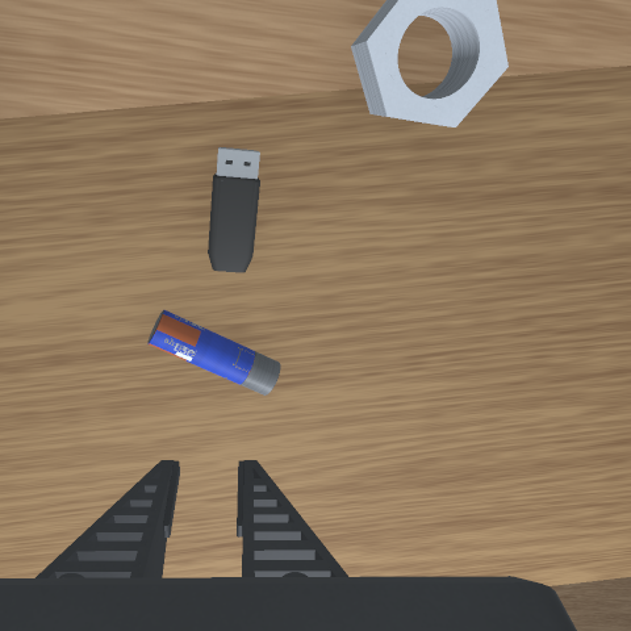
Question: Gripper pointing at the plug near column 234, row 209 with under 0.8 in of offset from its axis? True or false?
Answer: false

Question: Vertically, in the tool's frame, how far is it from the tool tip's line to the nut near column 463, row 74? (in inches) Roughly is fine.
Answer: That's 3 in up, gripper frame.

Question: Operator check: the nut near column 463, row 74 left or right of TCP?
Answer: Right for the nut near column 463, row 74.

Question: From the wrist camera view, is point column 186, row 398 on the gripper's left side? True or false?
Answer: true

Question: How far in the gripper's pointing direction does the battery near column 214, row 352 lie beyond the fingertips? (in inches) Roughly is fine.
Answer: 3 in along the approach axis.

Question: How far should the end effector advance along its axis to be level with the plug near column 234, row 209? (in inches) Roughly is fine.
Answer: Around 3 in to go.

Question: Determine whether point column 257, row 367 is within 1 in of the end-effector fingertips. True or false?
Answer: false

